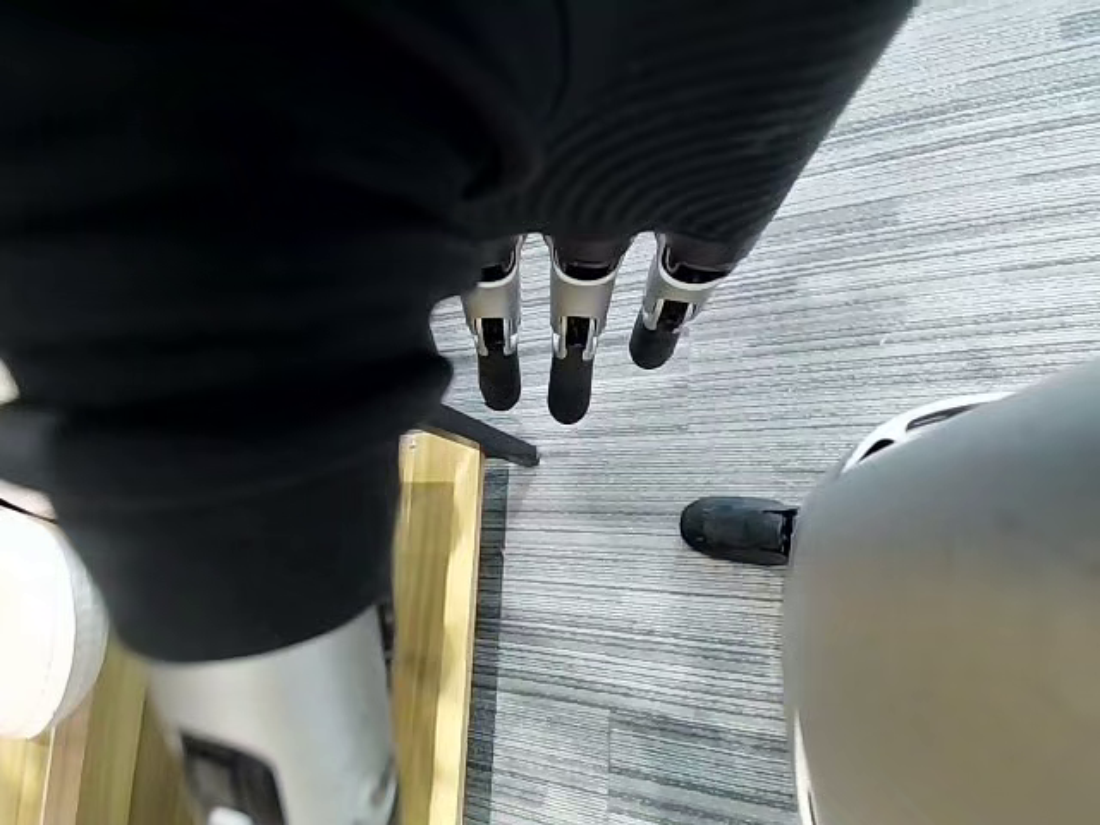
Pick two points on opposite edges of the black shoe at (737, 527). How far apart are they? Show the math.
Real size ≈ 6.3 cm
Endpoints: (733, 560), (741, 497)
Size in the image = √((741 - 733)² + (560 - 497)²) = 64 px
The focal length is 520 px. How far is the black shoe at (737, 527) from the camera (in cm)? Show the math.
Distance = focal length × real size / size in the image = 520 × 6.3 / 64 = 51.2 cm
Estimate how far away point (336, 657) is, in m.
0.06
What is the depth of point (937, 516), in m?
0.12
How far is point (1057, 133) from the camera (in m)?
0.48
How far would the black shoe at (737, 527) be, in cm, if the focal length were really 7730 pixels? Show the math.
Distance = focal length × real size / size in the image = 7730 × 6.3 / 64 = 760.9 cm
